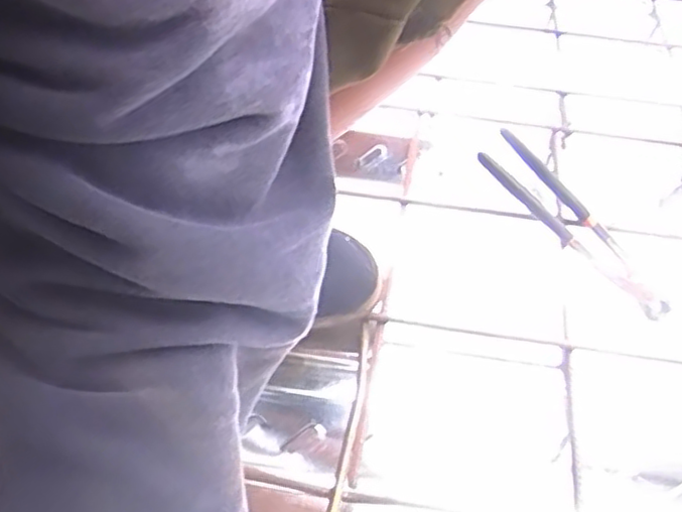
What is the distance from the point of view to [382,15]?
243mm

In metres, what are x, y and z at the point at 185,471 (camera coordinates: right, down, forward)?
(-0.054, 0.074, 0.240)

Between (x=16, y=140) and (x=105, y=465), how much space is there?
4.35 inches

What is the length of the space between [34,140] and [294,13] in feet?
0.291

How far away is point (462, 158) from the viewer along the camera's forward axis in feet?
2.402

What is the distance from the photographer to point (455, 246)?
67.5cm

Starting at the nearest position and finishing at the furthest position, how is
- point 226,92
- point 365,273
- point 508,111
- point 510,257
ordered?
1. point 226,92
2. point 365,273
3. point 510,257
4. point 508,111

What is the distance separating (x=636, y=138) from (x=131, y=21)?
2.253ft

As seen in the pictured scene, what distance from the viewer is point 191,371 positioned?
0.788 ft

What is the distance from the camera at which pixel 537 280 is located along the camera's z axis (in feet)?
2.115

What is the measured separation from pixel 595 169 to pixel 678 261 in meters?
0.167

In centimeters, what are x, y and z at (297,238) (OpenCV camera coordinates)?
(-1.6, -0.7, 25.5)

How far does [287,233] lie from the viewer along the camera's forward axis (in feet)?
0.826

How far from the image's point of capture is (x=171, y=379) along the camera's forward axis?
236 millimetres

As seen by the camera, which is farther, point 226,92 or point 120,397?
point 120,397

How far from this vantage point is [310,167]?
27.0cm

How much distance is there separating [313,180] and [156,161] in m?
0.079

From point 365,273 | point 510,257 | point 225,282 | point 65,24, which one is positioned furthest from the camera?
point 510,257

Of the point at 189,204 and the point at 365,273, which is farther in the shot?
the point at 365,273

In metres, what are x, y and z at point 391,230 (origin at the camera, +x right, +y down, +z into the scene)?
(0.050, -0.025, 0.672)

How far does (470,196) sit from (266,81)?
54.9cm

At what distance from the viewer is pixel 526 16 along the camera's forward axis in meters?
1.019
